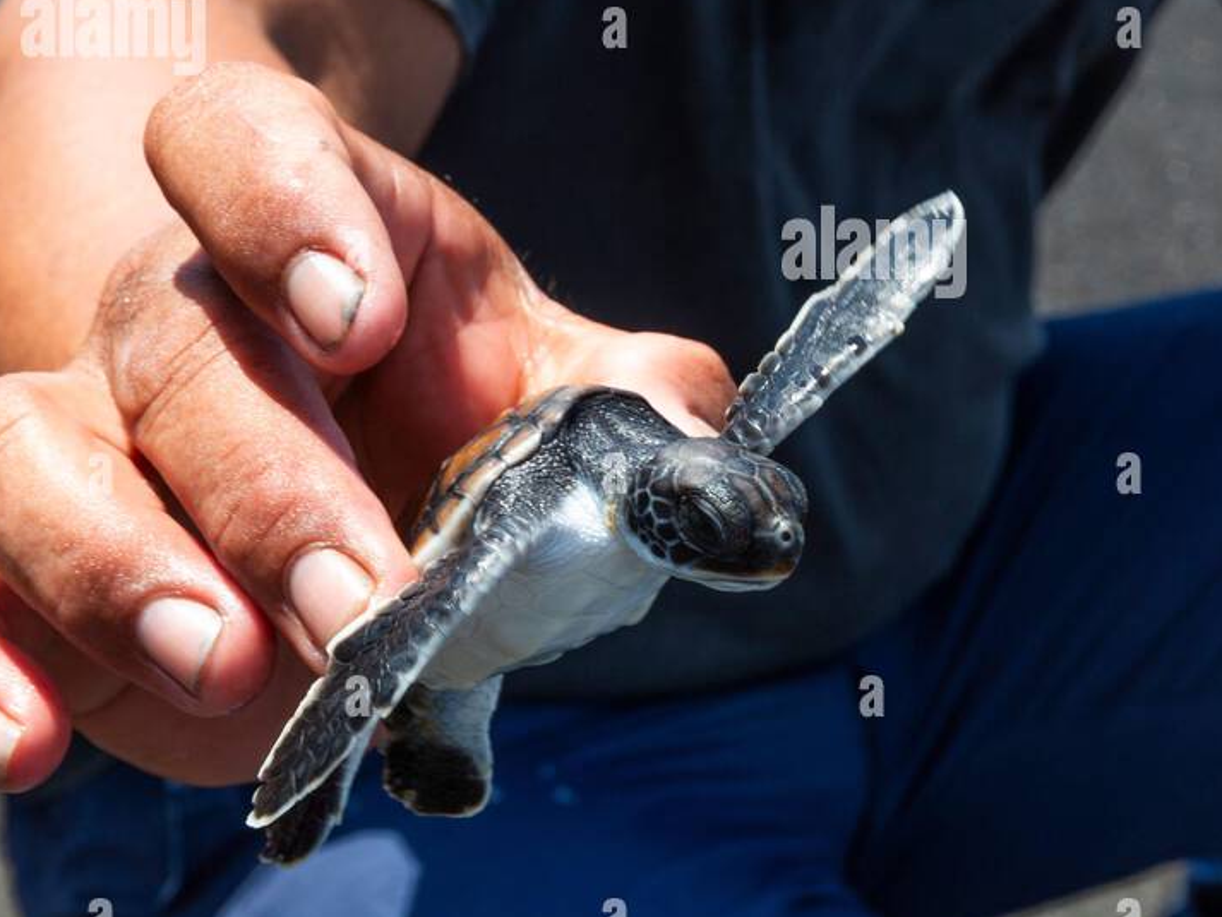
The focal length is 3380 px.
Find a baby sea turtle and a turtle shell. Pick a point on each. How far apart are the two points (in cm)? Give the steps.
Baby sea turtle: at (576, 545), depth ≈ 32.9 cm
Turtle shell: at (482, 470), depth ≈ 32.3 cm
Difference across the image ≈ 1.1 cm
Depth difference = 32.9 - 32.3 = 0.6 cm
Total distance = √(difference across the image² + depth difference²) = √(1.1² + 0.6²) = 1.3 cm
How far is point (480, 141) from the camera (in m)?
0.458
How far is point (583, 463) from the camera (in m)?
0.323
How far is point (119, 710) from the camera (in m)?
0.345
